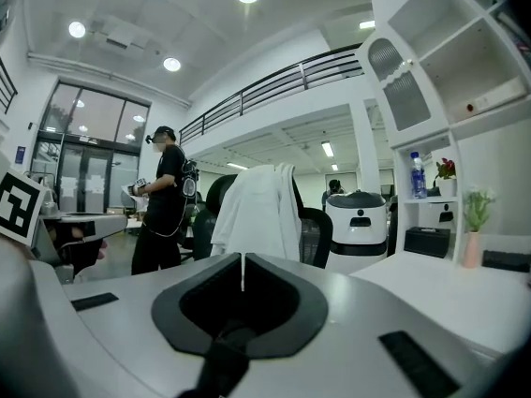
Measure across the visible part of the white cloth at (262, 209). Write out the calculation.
Actual size ~ 24.3 cm
Opposite edges: (221, 207), (298, 212)
Apparent size = sqrt((298 - 221)**2 + (212 - 207)**2) = 77 px
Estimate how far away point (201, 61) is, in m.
3.373
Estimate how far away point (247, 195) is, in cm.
42.9
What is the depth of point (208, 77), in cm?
389.5
